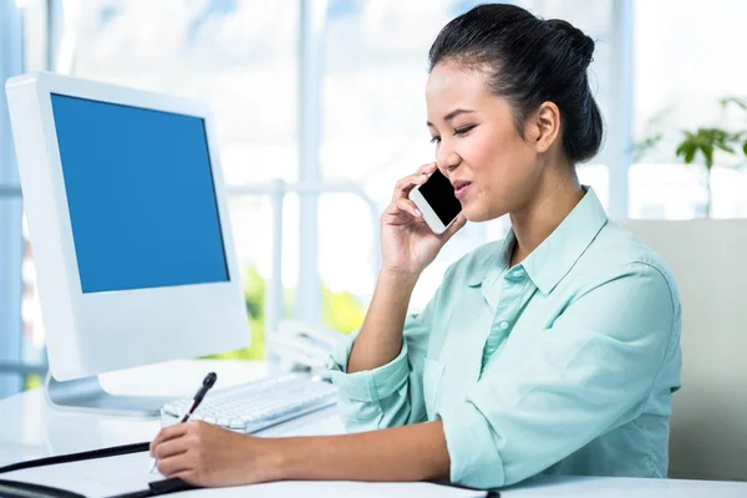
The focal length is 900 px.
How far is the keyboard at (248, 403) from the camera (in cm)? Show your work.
Endpoints: (161, 427), (336, 388)
Physical size ≈ 26.3 cm
Size in pixels = √((336 - 161)² + (427 - 388)²) = 179 px
Depth = focal length × physical size / size in pixels = 900 × 26.3 / 179 = 132.2 cm
